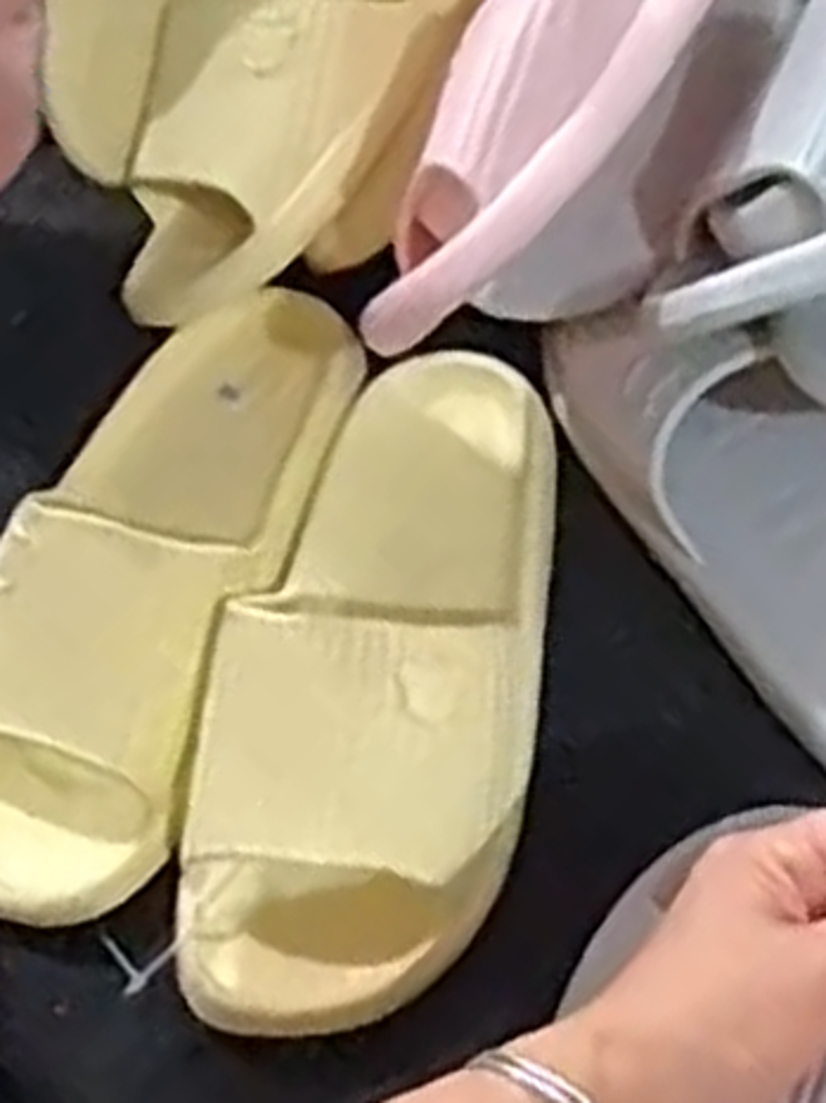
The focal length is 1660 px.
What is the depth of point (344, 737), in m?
0.528
